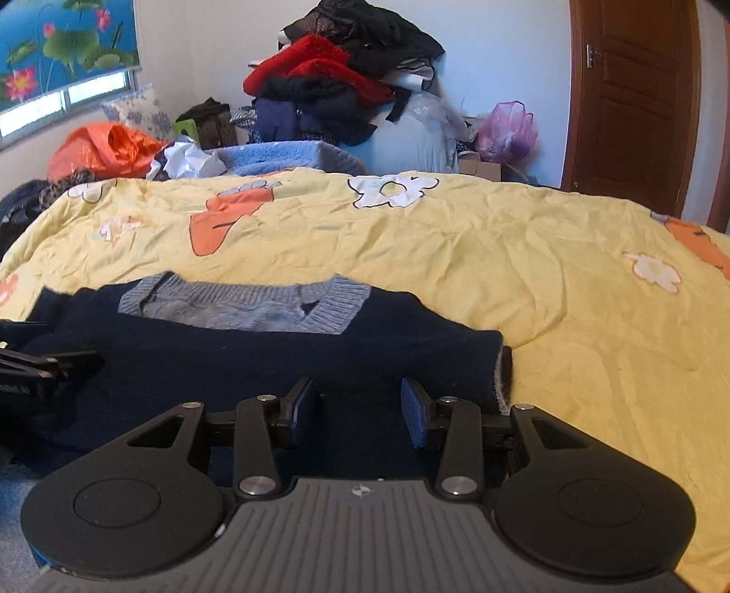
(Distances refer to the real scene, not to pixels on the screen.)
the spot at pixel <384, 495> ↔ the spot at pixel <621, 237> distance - 344 mm
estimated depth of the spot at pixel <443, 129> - 1416 mm
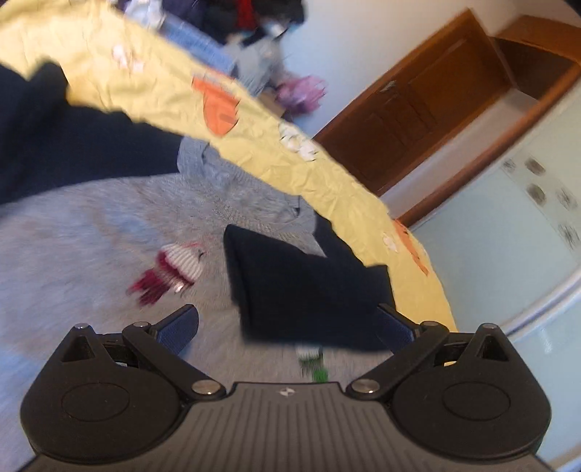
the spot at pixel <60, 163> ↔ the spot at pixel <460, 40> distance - 2570 mm
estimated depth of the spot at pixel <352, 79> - 1820 mm
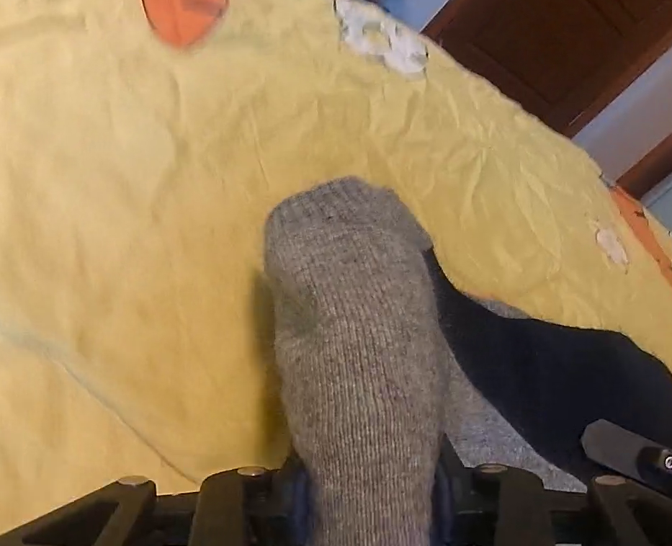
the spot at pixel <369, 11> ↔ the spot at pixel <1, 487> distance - 436 mm
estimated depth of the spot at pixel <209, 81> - 255 mm
